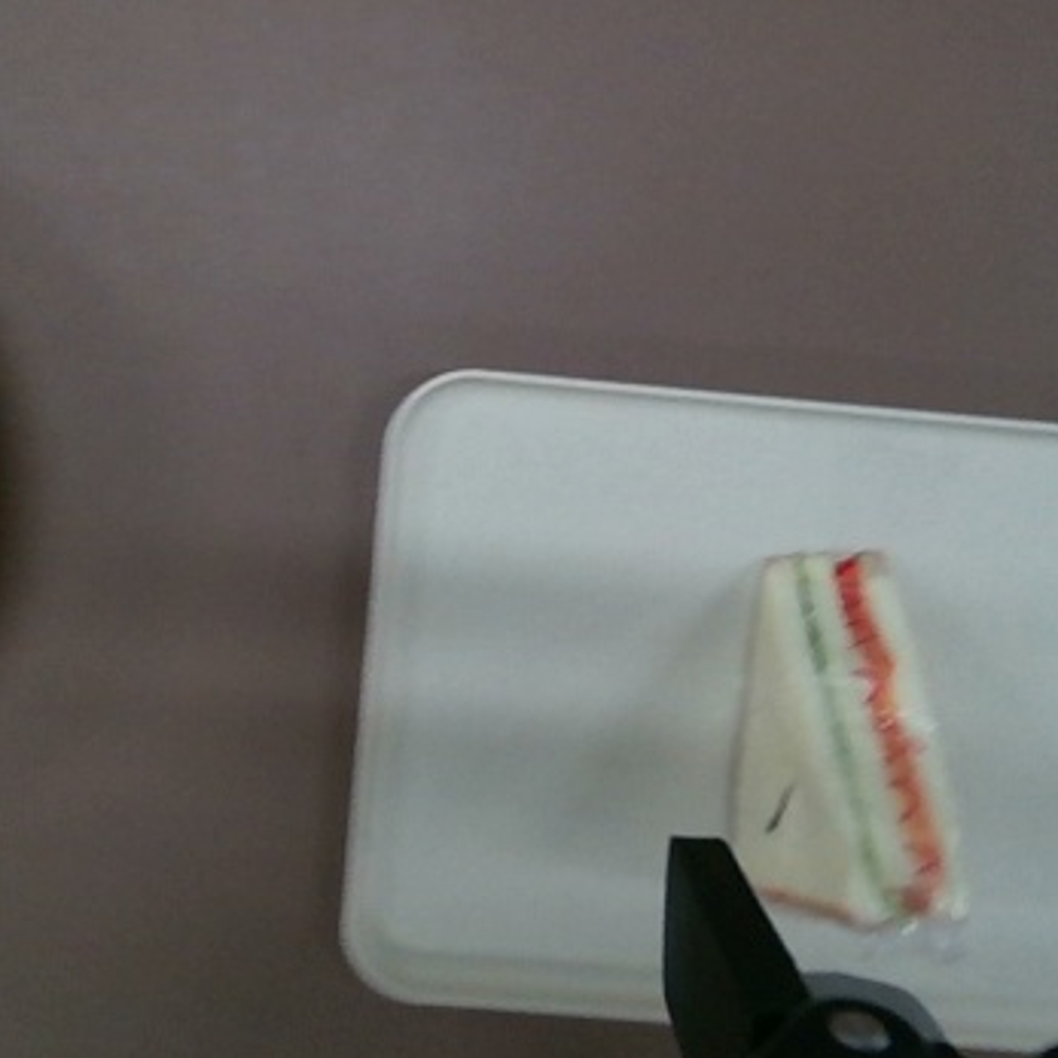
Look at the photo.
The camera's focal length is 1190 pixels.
Reading the photo left to right like a line of English text, do you come to the sandwich before or after the photo's centre?

After.

In which direction, left or right, would the sandwich travel across the frame if it were brought toward the middle?

Left.

